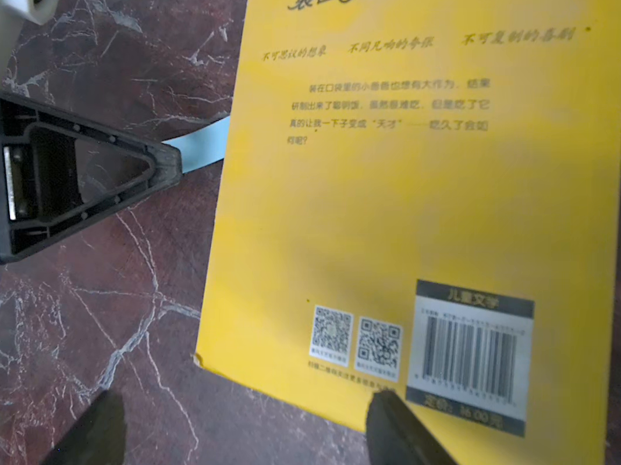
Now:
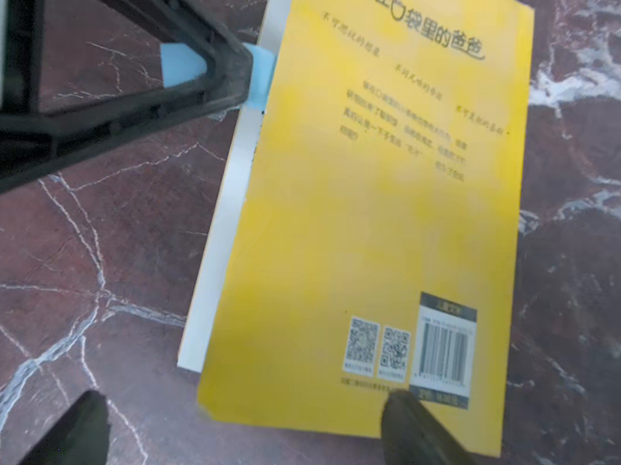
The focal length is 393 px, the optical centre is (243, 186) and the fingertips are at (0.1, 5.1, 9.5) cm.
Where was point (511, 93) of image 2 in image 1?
out of view
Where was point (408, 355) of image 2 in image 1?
[402, 352]
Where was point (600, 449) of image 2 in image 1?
out of view
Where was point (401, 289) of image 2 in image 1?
[386, 278]
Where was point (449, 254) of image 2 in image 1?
[464, 230]
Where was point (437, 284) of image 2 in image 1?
[445, 269]
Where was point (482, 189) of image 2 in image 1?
[531, 128]
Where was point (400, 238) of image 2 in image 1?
[376, 220]
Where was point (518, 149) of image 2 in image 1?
[614, 47]
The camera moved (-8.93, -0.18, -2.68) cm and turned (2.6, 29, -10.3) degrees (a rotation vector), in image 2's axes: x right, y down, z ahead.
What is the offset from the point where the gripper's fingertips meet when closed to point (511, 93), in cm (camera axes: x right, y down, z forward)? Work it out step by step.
In image 1: out of view, so can't triangulate
Estimated depth ≈ 20.0 cm
Right of the camera ≈ 13.7 cm
Down from the camera ≈ -4.4 cm
From the fingertips = (right, down, depth) - fingertips = (13.7, -4.4, 20.0) - (0.1, 5.1, 9.5) = (13.6, -9.5, 10.5) cm
Between the fingers? no
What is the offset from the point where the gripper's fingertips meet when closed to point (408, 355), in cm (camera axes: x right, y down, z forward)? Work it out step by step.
In image 1: (402, 352)
Lens distortion: small
Corrected for the turn = (402, 352) rotated by (-2.6, -29, 10.3) degrees = (164, 372)
Parallax in x = 164 - 408 = -244 px
Pixels from centre = 164 - 243 = -79 px
Depth = (focal length × move right - pixels from centre × move ahead) / parallax = (393 × (-8.93) - (-79) × (-2.68)) / (-244) = (-3509.49 - 211.72) / (-244) = -3721.21 / (-244) = 15.3 cm
Right of the camera ≈ 6.4 cm
Down from the camera ≈ 6.1 cm
From the fingertips = (right, down, depth) - fingertips = (6.4, 6.1, 15.3) - (0.1, 5.1, 9.5) = (6.3, 1.0, 5.8) cm
Between the fingers? no
